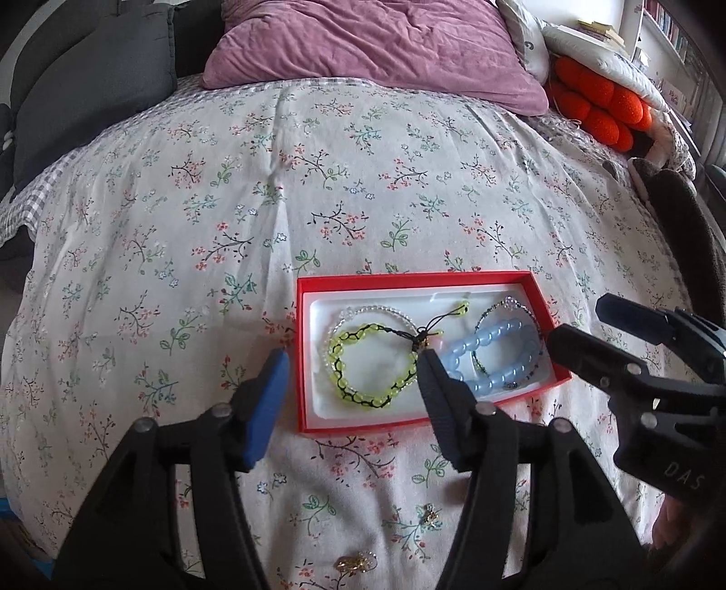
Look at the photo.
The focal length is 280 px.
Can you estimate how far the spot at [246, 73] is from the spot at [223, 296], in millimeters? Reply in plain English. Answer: The vector from the spot at [223, 296] to the spot at [246, 73] has a length of 474mm.
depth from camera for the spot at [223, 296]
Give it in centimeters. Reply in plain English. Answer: From where the picture was taken, the spot at [223, 296] is about 21.0cm away.
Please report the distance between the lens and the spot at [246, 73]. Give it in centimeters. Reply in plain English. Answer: The spot at [246, 73] lies at roughly 39.9cm from the camera.
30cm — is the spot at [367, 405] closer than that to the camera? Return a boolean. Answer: True
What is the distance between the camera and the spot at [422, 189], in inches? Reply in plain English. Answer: The spot at [422, 189] appears at a camera distance of 11.5in.
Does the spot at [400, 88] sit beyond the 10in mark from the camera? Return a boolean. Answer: True
